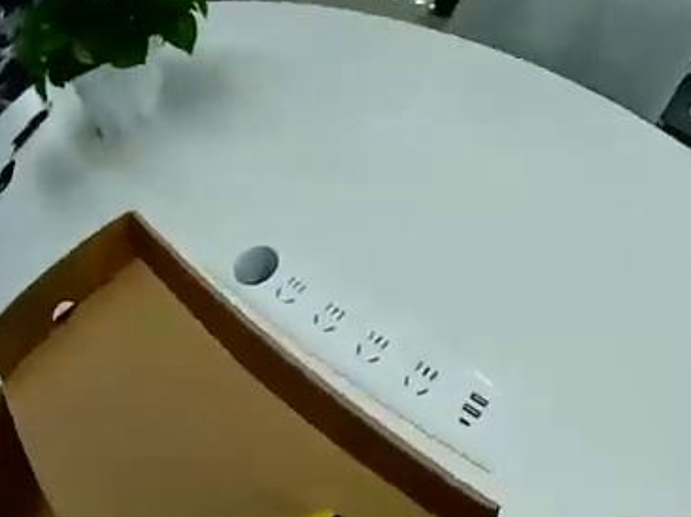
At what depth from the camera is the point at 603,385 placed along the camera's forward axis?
0.241 m

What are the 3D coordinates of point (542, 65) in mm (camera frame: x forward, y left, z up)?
(631, -334, 391)

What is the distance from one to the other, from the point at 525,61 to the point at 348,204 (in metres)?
0.483

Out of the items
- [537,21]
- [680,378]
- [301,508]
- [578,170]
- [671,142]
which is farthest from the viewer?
[537,21]

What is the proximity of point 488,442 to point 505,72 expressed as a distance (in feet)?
1.849

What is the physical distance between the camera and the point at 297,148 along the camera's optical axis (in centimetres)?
44.1

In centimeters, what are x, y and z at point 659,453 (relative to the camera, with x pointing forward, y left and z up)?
(19.9, -22.8, -13.9)

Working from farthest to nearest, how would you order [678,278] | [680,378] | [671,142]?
[671,142]
[678,278]
[680,378]

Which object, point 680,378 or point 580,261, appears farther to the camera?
point 580,261

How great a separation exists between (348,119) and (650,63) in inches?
20.83

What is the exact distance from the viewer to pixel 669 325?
0.871 ft

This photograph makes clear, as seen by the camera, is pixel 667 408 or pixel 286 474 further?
pixel 667 408

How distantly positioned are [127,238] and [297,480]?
209 millimetres

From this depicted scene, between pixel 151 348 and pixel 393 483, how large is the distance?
165mm

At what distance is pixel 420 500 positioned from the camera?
0.160m

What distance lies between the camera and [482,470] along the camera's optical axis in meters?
0.217

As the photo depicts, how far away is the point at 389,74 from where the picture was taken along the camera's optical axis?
0.550 m

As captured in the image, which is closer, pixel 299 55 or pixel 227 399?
pixel 227 399

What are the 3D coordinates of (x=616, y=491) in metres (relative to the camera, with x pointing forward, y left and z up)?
(0.190, -0.180, -0.157)

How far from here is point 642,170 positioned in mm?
404

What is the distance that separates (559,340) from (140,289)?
0.315 meters

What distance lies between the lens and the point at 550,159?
410mm

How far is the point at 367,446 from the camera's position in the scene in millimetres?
167
